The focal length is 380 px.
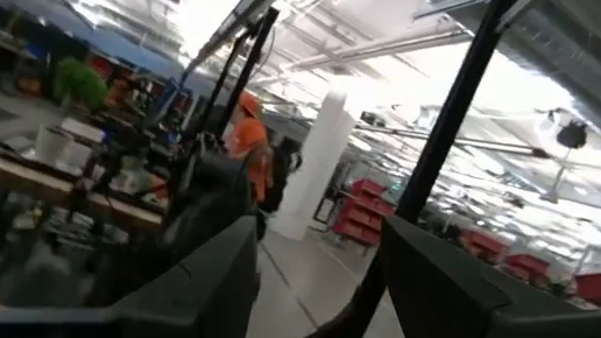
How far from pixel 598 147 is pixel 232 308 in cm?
524.4

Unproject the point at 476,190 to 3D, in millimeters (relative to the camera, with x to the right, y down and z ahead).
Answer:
(2553, 313, 5527)

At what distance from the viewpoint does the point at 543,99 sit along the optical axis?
3928 mm

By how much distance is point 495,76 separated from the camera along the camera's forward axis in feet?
12.65

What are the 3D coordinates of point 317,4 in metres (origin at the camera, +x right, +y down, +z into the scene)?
(0.178, -1.768, 4.040)

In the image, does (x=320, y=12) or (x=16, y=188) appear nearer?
(x=16, y=188)

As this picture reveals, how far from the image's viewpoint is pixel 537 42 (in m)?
2.78

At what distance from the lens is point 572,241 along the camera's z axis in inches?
188.00

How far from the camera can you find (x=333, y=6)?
4.09 m

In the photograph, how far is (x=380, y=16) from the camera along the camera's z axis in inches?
154.18

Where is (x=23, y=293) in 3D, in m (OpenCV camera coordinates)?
(-1.507, 0.676, 1.988)

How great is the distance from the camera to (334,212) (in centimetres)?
586.2

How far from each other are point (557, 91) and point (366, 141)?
2885 millimetres

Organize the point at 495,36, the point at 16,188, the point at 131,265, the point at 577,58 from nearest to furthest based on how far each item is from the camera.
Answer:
1. the point at 131,265
2. the point at 495,36
3. the point at 16,188
4. the point at 577,58

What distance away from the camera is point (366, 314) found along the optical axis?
688 millimetres

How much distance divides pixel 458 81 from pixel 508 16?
13.8cm

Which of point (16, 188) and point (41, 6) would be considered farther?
point (41, 6)

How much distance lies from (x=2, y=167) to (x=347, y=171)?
4826mm

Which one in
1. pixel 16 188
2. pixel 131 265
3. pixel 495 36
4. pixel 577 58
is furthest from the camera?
pixel 577 58

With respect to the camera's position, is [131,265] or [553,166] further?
[553,166]

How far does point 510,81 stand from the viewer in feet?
12.47

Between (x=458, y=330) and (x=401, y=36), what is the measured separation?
429.3cm

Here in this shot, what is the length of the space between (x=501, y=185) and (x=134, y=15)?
568.1 cm
